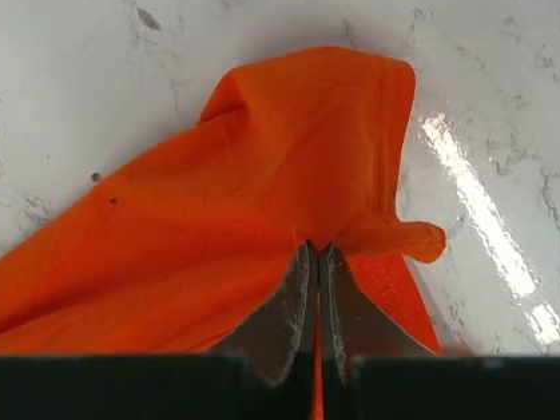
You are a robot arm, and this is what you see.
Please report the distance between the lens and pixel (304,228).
roughly 18.6 cm
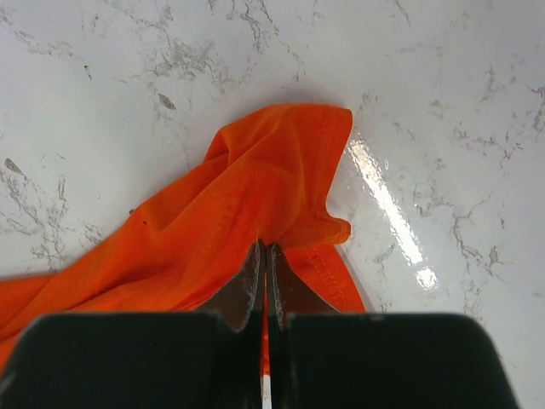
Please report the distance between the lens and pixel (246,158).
roughly 17.6 cm
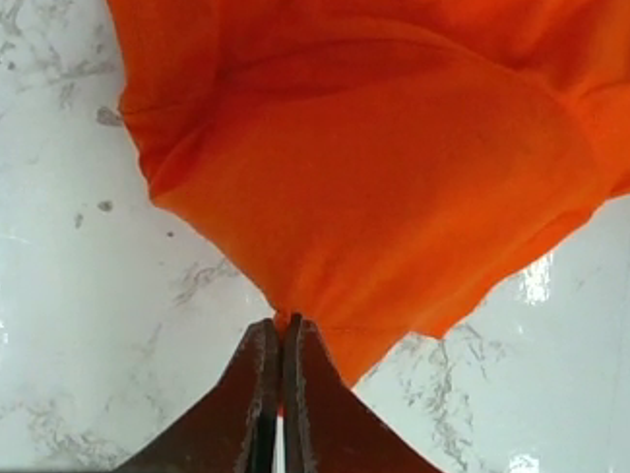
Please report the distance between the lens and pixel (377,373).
roughly 34.4 cm
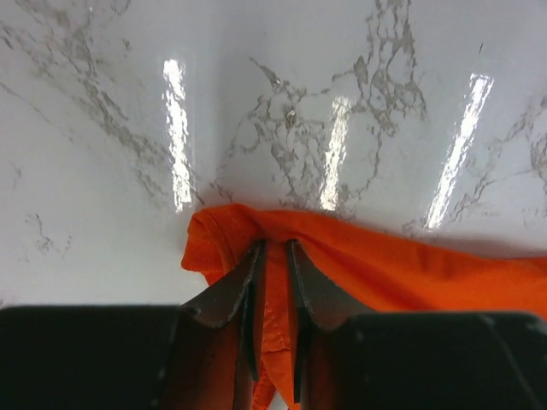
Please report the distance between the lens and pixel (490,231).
roughly 16.0 cm
